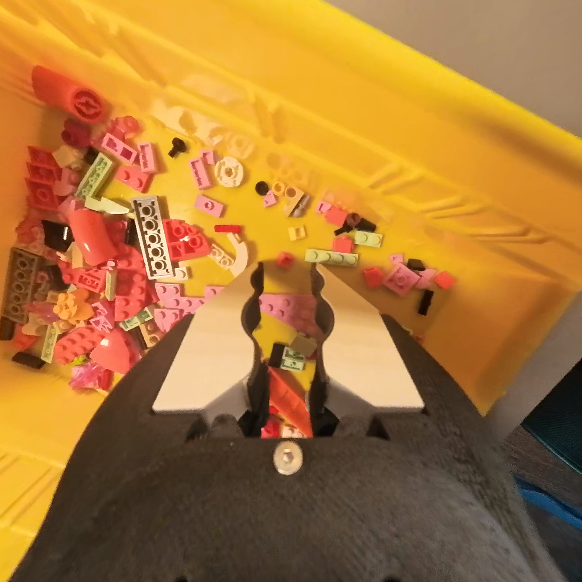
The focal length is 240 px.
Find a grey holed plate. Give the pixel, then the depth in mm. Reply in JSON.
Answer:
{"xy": [152, 236], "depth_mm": 148}

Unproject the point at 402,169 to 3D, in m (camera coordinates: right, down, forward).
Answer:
(0.034, -0.037, 0.075)

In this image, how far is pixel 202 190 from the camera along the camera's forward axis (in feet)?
0.47

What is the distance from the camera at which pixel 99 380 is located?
170 millimetres

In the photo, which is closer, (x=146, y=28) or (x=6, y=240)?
(x=146, y=28)

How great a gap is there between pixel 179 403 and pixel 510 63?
0.22 metres

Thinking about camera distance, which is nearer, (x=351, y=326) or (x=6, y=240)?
(x=351, y=326)

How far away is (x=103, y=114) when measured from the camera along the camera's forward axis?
0.438ft

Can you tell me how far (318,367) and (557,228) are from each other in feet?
0.26

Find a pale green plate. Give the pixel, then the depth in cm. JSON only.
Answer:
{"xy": [294, 362], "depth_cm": 16.8}

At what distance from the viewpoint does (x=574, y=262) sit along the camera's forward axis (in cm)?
8.6

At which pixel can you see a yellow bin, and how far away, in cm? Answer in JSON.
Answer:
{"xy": [346, 104], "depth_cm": 5.8}

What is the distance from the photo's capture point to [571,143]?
1.86 inches

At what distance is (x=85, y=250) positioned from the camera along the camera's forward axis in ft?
0.44

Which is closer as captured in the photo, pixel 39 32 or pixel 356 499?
pixel 356 499

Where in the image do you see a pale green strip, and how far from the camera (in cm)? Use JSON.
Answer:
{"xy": [331, 258], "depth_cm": 15.1}

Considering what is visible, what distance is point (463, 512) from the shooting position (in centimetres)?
4.3

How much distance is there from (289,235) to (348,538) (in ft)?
0.43

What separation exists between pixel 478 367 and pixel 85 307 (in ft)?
0.74

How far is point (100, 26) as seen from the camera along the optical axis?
0.223 ft

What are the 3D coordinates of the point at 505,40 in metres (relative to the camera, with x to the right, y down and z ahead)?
(0.112, -0.131, 0.128)

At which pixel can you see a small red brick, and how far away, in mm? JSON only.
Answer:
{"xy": [284, 260], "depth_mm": 151}

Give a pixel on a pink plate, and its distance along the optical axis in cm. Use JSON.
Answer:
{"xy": [286, 307], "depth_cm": 15.7}
